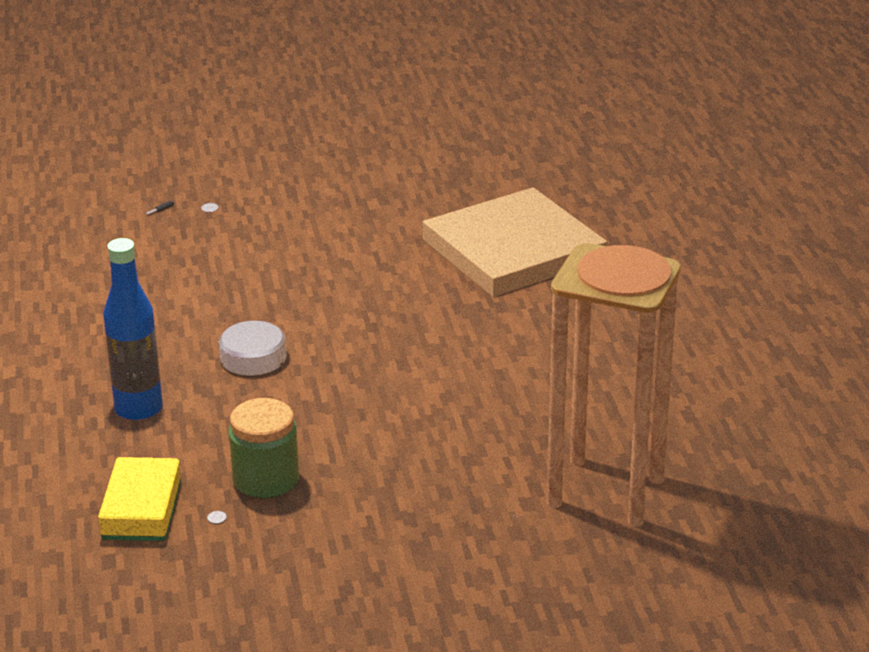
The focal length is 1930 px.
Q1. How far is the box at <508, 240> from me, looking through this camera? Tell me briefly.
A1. 9 ft or so.

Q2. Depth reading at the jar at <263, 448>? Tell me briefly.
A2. Around 7 ft.

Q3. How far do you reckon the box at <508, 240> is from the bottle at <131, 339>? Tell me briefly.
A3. approx 2 ft

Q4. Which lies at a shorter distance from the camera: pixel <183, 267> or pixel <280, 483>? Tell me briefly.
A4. Pixel <280, 483>, I think.

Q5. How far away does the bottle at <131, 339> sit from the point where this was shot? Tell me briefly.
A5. Maybe 8 ft.

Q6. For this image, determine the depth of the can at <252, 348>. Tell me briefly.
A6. 8 ft from the camera.

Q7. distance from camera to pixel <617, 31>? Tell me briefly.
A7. Estimated at 11 ft.

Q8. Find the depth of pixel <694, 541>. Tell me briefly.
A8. Roughly 7 ft.

